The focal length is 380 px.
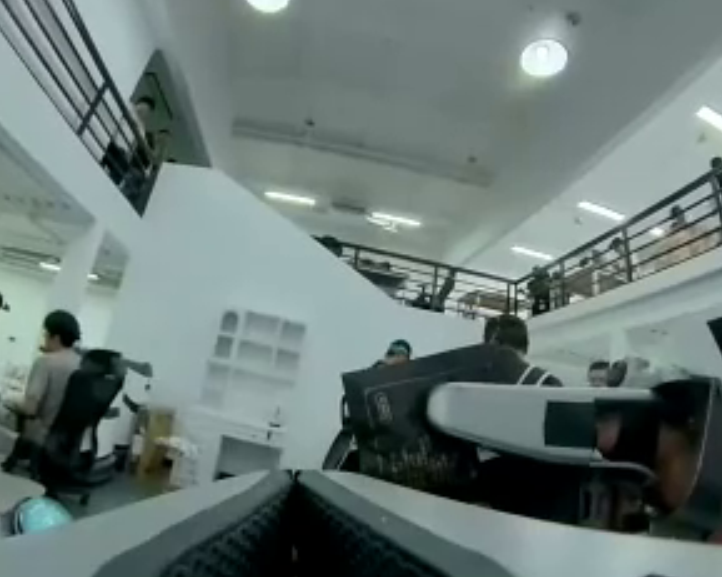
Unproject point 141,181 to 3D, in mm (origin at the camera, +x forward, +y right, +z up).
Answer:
(4497, -2945, 1495)

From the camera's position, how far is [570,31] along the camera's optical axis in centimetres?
423.1

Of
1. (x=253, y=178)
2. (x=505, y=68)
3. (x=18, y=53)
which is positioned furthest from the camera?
(x=253, y=178)

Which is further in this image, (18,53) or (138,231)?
(138,231)

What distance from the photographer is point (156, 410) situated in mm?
3472

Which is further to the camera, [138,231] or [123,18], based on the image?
[138,231]

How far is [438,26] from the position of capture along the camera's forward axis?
4.57m

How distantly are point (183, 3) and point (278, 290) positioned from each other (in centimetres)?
394.5

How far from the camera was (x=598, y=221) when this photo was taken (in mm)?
7679

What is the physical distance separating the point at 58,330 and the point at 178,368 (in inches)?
81.34

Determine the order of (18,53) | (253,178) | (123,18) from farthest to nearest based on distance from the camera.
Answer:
(253,178) > (123,18) > (18,53)

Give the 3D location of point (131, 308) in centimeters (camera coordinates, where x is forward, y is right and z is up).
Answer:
(405.4, -276.7, -24.4)

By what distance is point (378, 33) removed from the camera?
4.80m

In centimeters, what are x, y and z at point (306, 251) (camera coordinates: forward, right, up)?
(479.9, -69.5, 48.5)

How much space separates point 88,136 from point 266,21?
3.08 meters

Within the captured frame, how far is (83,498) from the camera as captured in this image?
217.1 centimetres

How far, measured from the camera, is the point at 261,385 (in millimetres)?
4164

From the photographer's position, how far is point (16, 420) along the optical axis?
5.797 ft

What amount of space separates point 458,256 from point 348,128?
14.597ft

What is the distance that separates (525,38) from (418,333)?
13.867 feet

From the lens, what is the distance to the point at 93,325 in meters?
5.99

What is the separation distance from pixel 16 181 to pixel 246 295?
308.0 centimetres

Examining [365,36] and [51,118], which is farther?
[365,36]
